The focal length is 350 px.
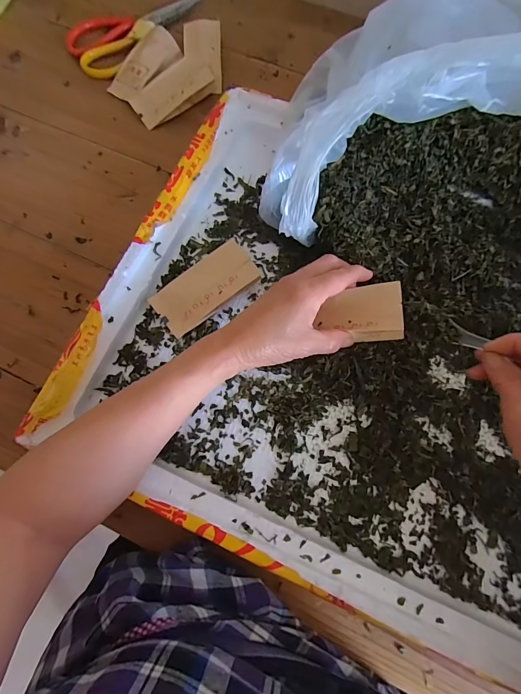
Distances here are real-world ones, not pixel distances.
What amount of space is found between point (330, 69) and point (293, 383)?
0.324 meters

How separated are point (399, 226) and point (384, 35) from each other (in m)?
0.179

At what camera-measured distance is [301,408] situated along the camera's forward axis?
1.107ft

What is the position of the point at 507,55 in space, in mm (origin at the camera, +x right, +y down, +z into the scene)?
(170, -201, 241)

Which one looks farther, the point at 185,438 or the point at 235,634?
the point at 185,438

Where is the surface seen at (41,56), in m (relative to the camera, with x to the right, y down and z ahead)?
(-0.318, -0.421, 0.507)

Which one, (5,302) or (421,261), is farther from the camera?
(5,302)

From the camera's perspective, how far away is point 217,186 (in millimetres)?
410

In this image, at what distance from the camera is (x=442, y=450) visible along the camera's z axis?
1.079ft

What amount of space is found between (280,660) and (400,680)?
12.8 centimetres

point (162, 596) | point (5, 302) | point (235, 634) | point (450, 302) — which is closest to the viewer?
point (235, 634)

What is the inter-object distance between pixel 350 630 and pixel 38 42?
32.80 inches

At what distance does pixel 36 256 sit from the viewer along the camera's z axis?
41.8 centimetres

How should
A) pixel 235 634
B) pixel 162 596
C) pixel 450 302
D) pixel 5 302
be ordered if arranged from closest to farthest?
pixel 235 634 → pixel 162 596 → pixel 450 302 → pixel 5 302

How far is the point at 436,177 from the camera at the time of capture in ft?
1.230

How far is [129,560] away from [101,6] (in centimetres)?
76.0

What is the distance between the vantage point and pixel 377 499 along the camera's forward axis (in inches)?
12.57

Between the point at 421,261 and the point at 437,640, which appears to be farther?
the point at 421,261

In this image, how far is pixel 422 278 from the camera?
360 mm

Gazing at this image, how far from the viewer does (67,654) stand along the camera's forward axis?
0.879ft

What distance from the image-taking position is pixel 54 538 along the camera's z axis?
242mm

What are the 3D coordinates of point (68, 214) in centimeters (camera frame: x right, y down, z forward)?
(-23.6, -16.3, 43.0)

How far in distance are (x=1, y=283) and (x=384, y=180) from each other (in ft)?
1.458
